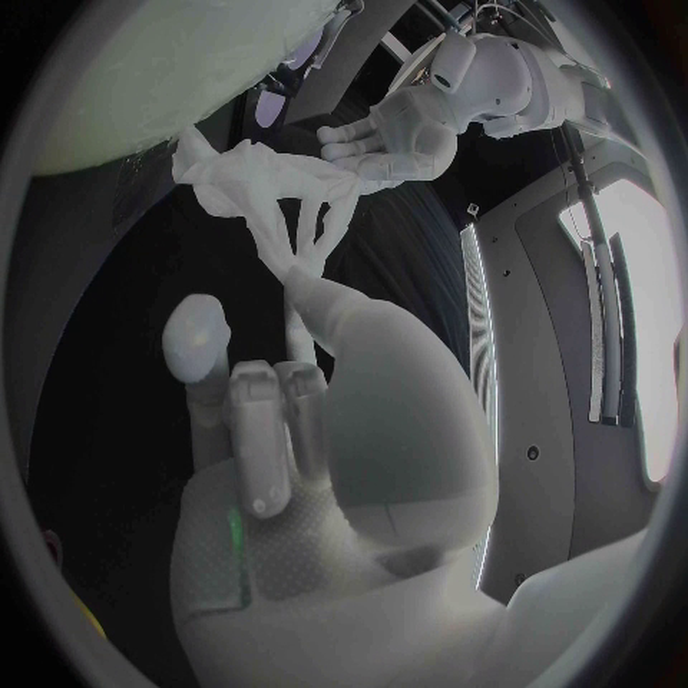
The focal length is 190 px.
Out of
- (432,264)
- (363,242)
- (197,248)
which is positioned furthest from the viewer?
(432,264)

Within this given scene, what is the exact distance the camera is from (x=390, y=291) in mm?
895

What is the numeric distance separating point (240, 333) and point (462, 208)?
10.230 feet

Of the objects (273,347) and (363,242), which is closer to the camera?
(273,347)

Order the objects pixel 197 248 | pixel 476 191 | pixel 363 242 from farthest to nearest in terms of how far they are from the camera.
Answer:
pixel 476 191 > pixel 363 242 > pixel 197 248

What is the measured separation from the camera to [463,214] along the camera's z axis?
226.0cm

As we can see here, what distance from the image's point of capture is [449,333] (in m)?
1.215

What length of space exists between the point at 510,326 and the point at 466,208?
174.3 cm

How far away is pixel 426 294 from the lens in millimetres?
1126

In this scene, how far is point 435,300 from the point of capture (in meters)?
1.188

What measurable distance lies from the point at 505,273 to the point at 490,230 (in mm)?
767

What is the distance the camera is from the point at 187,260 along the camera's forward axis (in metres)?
0.389

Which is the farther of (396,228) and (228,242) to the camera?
(396,228)

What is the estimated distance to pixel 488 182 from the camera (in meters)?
1.768

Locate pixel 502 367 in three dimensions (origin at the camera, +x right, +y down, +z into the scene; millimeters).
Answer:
(1327, 158, 1223)

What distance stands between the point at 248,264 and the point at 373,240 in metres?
0.637

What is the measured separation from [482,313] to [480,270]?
23.23 inches

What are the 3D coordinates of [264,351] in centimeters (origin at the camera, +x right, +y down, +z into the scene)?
(-19.6, 1.8, 48.8)

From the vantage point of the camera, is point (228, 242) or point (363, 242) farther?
point (363, 242)

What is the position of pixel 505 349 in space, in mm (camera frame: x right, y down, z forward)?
(1400, 38, 1260)

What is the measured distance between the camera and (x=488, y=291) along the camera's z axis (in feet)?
5.456

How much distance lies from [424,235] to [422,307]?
0.638 metres

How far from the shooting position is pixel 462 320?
146.3 cm
